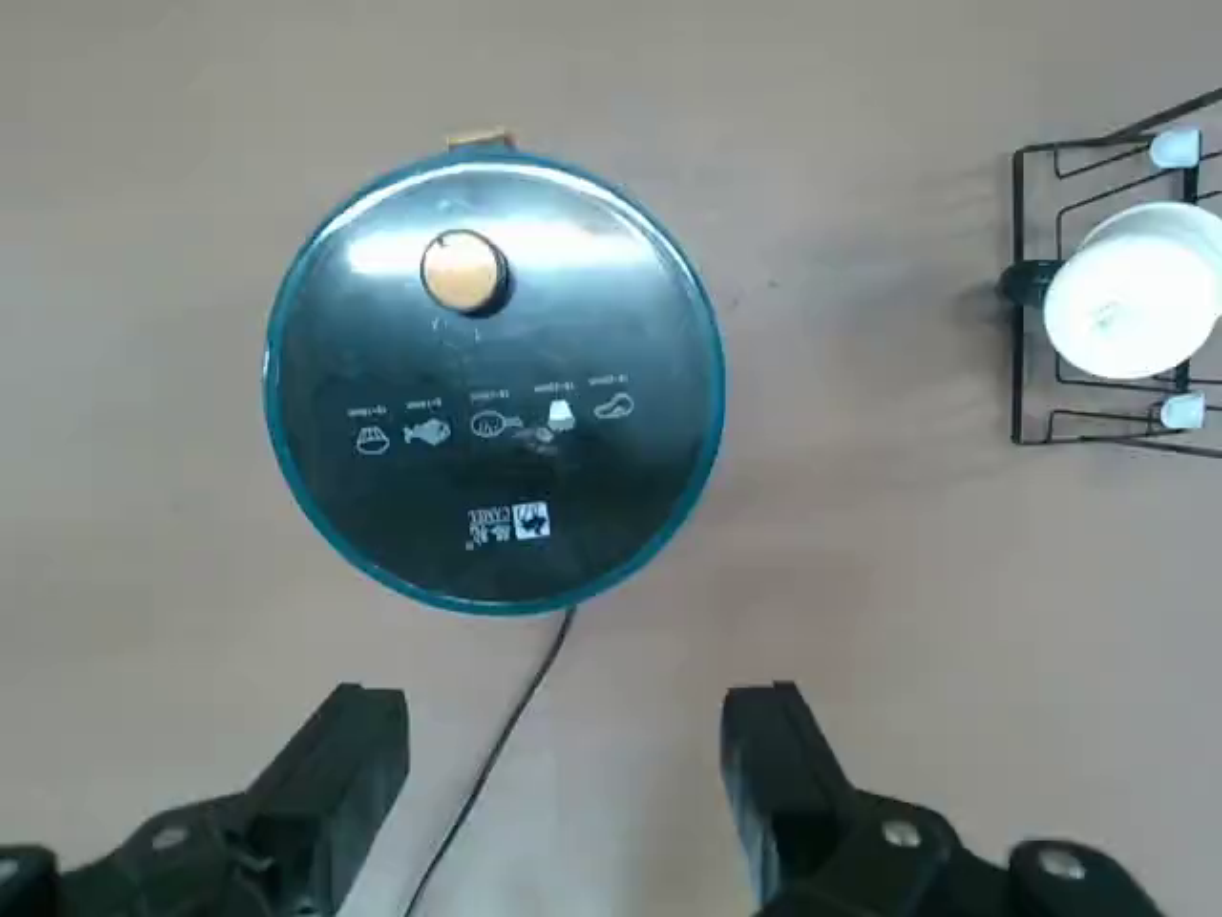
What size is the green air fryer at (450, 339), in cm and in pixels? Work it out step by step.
Real size ≈ 20.9 cm
Edge pixels: (328, 217), (659, 548)
Apparent size = √((659 − 328)² + (548 − 217)²) = 468 px
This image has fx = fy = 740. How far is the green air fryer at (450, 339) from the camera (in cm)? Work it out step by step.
Depth = focal length × real size / apparent size = 740 × 20.9 / 468 = 33.0 cm
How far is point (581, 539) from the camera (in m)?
0.341
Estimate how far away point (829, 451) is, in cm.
59.7
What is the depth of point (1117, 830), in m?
0.648
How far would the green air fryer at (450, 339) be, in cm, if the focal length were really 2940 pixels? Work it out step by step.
Depth = focal length × real size / apparent size = 2940 × 20.9 / 468 = 131.3 cm
